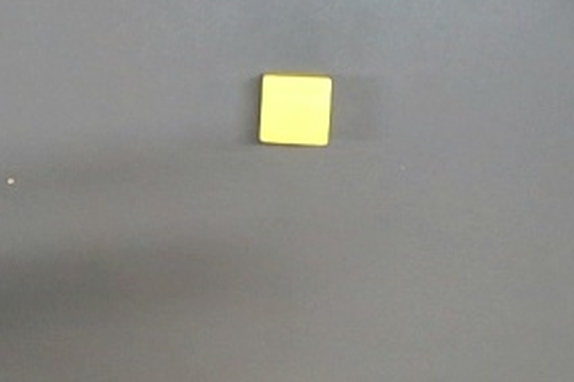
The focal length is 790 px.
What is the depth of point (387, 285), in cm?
63.1
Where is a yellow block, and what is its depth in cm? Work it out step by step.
Pixel: (294, 102)
Endpoints: (262, 108), (331, 111)
Size in pixels = √((331 - 262)² + (111 - 108)²) = 69 px
True size ≈ 5.0 cm
Distance = focal length · true size / size in pixels = 790 · 5.0 / 69 = 57.2 cm
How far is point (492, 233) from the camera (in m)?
0.622
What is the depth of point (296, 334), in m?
0.638
